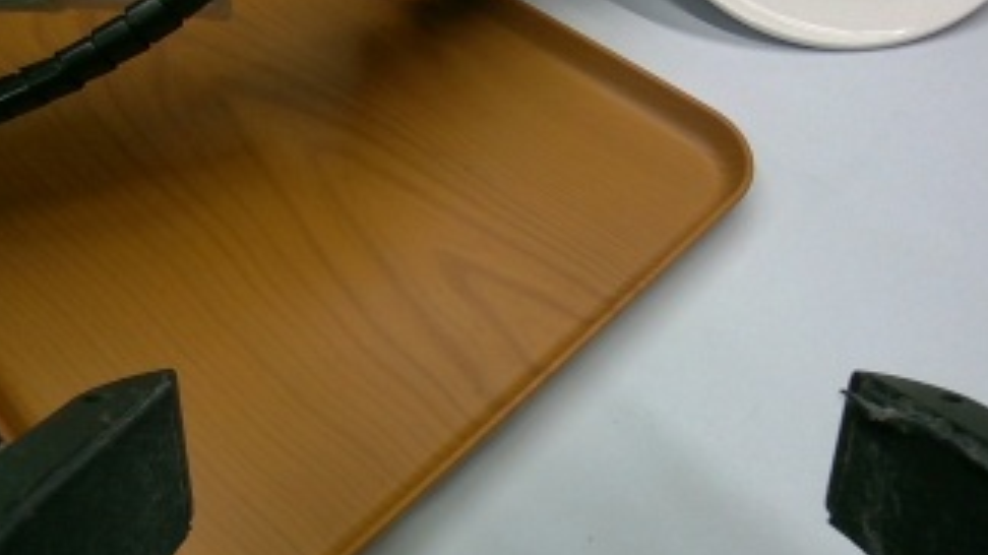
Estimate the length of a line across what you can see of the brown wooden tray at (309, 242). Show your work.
True size: about 26.8 cm
Opposite edges: (11, 434), (572, 34)
Size in pixels = sqrt((572 - 11)^2 + (434 - 34)^2) = 689 px
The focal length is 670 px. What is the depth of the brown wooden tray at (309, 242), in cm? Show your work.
Depth = focal length * true size / size in pixels = 670 * 26.8 / 689 = 26.1 cm
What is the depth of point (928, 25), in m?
0.30
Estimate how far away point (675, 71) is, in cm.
29.7
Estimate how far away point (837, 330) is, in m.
0.22
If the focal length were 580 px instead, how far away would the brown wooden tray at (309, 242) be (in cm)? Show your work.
Depth = focal length * true size / size in pixels = 580 * 26.8 / 689 = 22.6 cm
